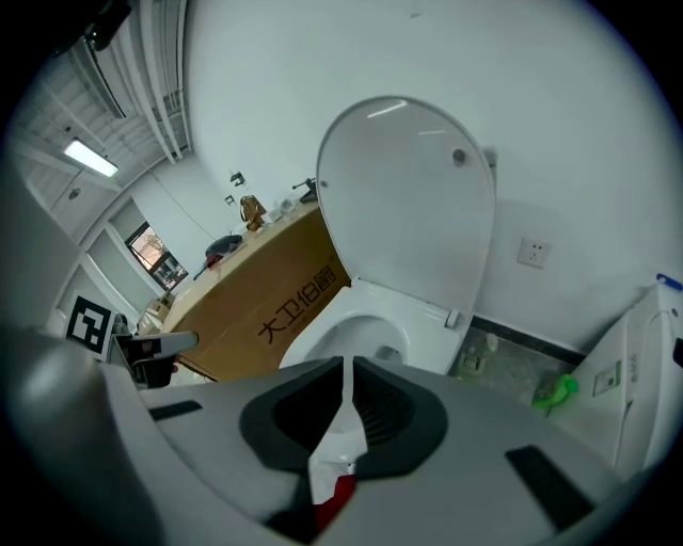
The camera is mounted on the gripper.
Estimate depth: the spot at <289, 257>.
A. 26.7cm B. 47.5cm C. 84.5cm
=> B. 47.5cm
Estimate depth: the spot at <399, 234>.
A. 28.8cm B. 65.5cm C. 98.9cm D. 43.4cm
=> A. 28.8cm
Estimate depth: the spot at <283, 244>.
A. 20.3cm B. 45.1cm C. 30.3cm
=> B. 45.1cm
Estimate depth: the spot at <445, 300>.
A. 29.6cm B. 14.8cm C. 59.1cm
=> A. 29.6cm
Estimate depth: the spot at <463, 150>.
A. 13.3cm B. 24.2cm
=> A. 13.3cm
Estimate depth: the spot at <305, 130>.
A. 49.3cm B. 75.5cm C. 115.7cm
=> A. 49.3cm
